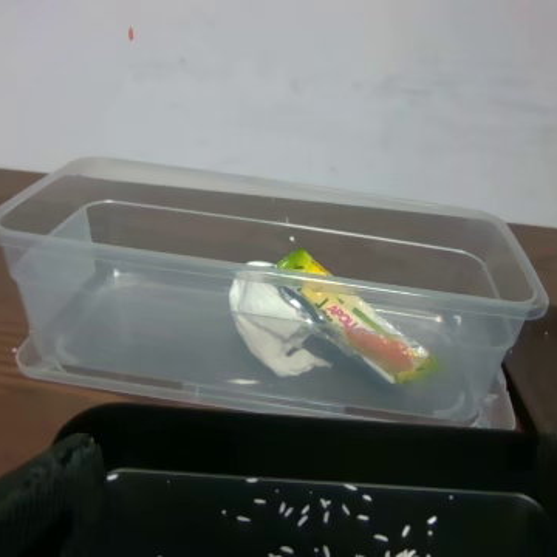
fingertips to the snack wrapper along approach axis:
176 millimetres
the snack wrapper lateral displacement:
Right: 29 millimetres
